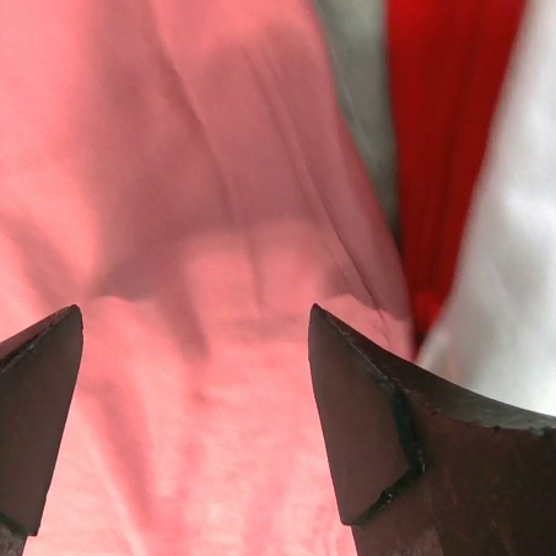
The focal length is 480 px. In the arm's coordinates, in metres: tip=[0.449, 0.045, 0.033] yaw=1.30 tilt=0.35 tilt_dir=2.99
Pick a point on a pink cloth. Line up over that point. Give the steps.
Pink cloth: pixel (114, 141)
Where the gripper would land: (198, 283)
Gap right in the picture ≈ -0.023 m
Gap up in the picture ≈ 0.050 m
Picture right, in the arm's axes = (cos(yaw), sin(yaw)) = (cos(1.30), sin(1.30)) = (0.267, 0.964)
Picture up, in the arm's axes = (-sin(yaw), cos(yaw)) = (-0.964, 0.267)
Move = gap right · picture right + gap up · picture up = -0.023 · (0.267, 0.964) + 0.050 · (-0.964, 0.267) = (-0.054, -0.009) m
Goal = tip + move = (0.449, 0.045) + (-0.054, -0.009) = (0.395, 0.036) m
Distance to move = √((-0.054)² + (-0.009)²) = 0.055 m
Lined up before the move (within 0.02 m)? 0.055 ≥ 0.02, so no
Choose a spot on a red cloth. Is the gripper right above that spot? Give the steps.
Red cloth: pixel (454, 19)
Where the gripper would land: (198, 283)
Gap right in the picture ≈ 0.060 m
Gap up in the picture ≈ 0.083 m
Picture right, in the arm's axes = (cos(yaw), sin(yaw)) = (cos(1.30), sin(1.30)) = (0.267, 0.964)
Picture up, in the arm's axes = (-sin(yaw), cos(yaw)) = (-0.964, 0.267)
Move = gap right · picture right + gap up · picture up = 0.060 · (0.267, 0.964) + 0.083 · (-0.964, 0.267) = (-0.064, 0.080) m
Goal = tip + move = (0.449, 0.045) + (-0.064, 0.080) = (0.385, 0.125) m
Distance to move = √((-0.064)² + 0.080²) = 0.102 m
Lined up (within 0.02 m)? 0.102 ≥ 0.02, so no
